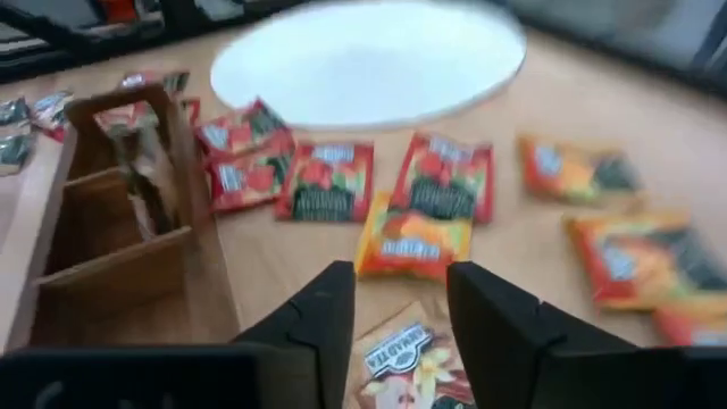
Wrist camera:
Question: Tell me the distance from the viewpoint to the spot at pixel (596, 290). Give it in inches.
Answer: 7.1 in

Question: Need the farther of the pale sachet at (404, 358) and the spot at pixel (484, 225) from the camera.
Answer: The spot at pixel (484, 225)

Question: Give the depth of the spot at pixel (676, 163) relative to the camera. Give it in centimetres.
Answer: 24.9 cm

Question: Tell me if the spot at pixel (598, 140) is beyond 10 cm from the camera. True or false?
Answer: True

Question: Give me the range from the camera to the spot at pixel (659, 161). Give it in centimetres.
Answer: 25.2 cm

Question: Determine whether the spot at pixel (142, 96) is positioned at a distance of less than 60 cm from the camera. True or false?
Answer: True

